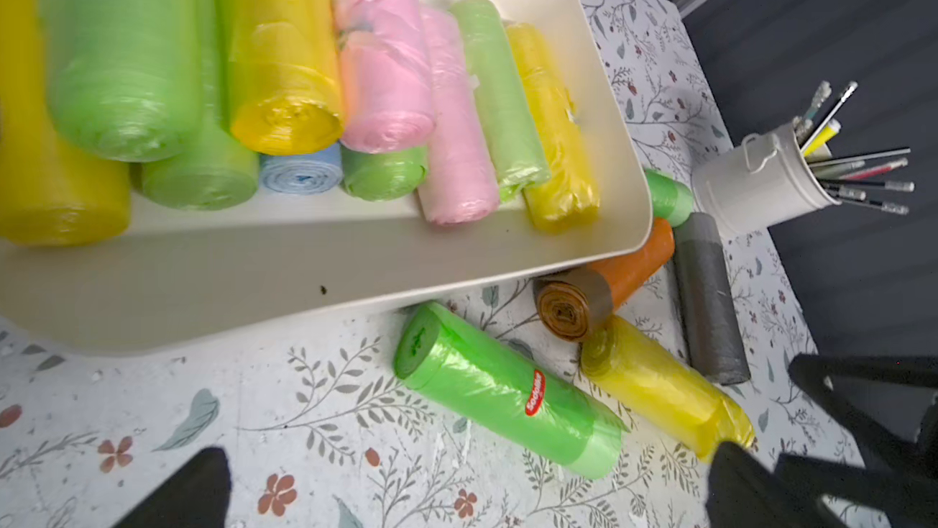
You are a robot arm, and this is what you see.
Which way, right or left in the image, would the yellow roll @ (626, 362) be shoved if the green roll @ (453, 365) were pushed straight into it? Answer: Right
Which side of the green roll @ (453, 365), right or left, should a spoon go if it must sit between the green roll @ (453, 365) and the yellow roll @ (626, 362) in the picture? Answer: Right
